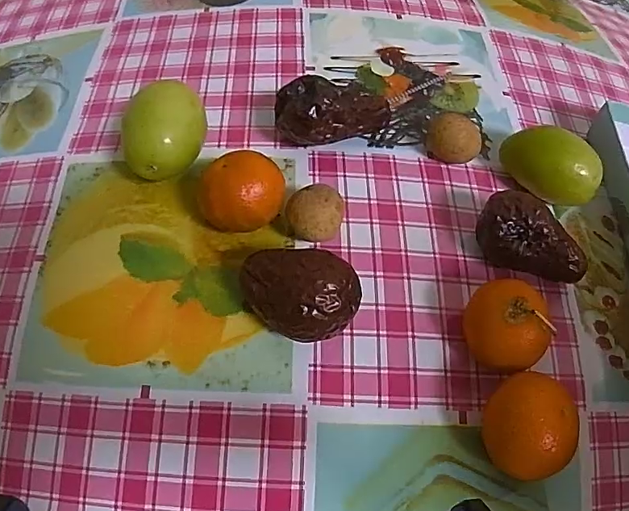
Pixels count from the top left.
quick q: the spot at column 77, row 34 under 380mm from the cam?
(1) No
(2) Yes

(2) Yes

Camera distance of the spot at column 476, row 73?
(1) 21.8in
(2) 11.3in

(2) 11.3in

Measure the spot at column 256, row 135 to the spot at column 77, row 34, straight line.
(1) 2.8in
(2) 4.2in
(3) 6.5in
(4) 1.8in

(3) 6.5in

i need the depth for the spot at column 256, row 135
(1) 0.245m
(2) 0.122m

(1) 0.245m

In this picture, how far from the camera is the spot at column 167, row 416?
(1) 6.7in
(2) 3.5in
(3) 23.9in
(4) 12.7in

(1) 6.7in

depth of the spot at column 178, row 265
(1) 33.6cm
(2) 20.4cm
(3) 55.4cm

(2) 20.4cm

